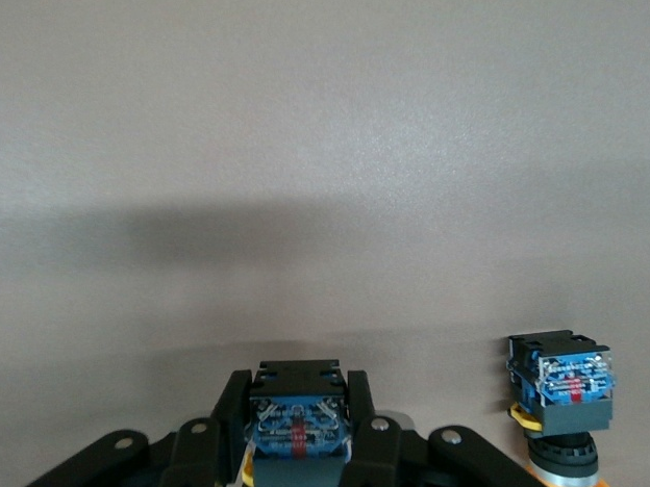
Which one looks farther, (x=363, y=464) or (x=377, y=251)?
(x=377, y=251)

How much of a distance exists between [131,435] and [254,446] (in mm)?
43

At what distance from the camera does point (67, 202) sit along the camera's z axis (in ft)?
0.60

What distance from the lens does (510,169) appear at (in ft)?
0.62

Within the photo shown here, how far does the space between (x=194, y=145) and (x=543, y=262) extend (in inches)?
6.90

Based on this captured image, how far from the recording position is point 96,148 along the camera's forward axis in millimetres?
181

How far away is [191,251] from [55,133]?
7.9cm

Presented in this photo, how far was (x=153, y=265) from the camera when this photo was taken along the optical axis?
0.19 m

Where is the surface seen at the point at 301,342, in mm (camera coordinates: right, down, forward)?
(-11, 48, 196)

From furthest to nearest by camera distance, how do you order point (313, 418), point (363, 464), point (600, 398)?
1. point (600, 398)
2. point (313, 418)
3. point (363, 464)

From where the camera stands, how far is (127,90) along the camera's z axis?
0.18 metres

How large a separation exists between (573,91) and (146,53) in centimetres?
19.6

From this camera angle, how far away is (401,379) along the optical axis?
200 millimetres

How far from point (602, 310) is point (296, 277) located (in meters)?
0.15

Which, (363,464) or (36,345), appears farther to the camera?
(36,345)

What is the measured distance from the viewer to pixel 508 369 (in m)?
0.20

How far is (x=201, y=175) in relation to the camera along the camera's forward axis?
0.18 m

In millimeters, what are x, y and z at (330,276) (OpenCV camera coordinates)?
(3, 16, 193)

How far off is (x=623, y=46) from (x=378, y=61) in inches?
4.50

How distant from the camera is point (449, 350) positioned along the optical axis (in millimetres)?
200

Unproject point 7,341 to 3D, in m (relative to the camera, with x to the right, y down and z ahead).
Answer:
(-0.151, 0.047, 0.190)

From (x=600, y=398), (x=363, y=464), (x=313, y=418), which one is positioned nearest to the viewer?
(x=363, y=464)
